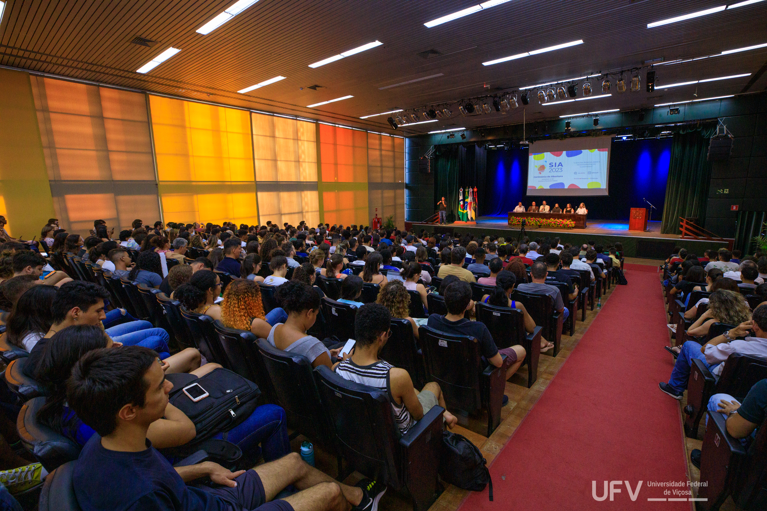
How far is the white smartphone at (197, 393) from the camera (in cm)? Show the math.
Opposite edges: (182, 390), (209, 394)
Actual size across the view ≈ 13.9 cm
Size in pixels = √((209 − 182)² + (394 − 390)²) = 27 px
Focal length ≈ 350 px
Depth = focal length × actual size ÷ size in pixels = 350 × 13.9 ÷ 27 = 180.2 cm
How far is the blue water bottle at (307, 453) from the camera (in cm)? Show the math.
Opposite edges: (307, 440), (308, 464)
Actual size across the view ≈ 14.7 cm
Size in pixels = √((308 − 307)² + (464 − 440)²) = 24 px
Depth = focal length × actual size ÷ size in pixels = 350 × 14.7 ÷ 24 = 214.4 cm
